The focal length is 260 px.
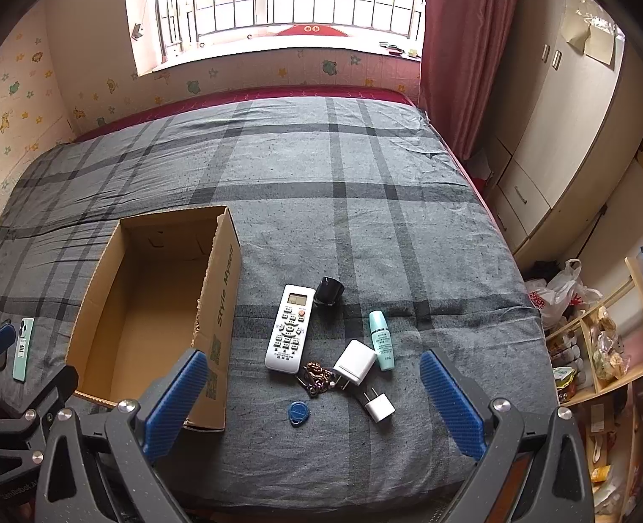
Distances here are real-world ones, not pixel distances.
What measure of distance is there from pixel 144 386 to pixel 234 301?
20.4 centimetres

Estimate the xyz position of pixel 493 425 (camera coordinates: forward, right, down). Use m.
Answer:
(0.059, 0.058, 0.053)

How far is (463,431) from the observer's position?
0.068 meters

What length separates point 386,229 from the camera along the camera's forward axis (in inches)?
19.16

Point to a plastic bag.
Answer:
(562, 288)

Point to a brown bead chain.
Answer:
(316,377)

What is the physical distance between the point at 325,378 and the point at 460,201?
0.492 metres

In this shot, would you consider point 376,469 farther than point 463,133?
No

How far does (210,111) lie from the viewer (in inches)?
31.07

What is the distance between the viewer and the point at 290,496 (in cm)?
22.4

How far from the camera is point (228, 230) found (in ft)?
1.186

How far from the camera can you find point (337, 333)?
0.366 metres

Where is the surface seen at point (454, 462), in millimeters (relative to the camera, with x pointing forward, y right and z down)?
(239, 183, 268)

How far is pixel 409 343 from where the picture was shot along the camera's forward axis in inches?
13.83

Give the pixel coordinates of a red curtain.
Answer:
(456, 58)

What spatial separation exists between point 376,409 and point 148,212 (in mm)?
613

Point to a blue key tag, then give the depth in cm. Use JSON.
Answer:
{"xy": [298, 413], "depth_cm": 29.0}

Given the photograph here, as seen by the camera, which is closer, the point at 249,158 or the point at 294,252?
the point at 294,252

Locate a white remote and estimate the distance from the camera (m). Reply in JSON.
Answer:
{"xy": [290, 328], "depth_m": 0.352}

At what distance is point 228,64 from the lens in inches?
37.39

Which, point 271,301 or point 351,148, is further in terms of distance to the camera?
point 351,148

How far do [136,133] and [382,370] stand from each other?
1.127 meters

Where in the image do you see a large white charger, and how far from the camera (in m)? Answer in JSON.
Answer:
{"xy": [355, 361], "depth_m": 0.321}
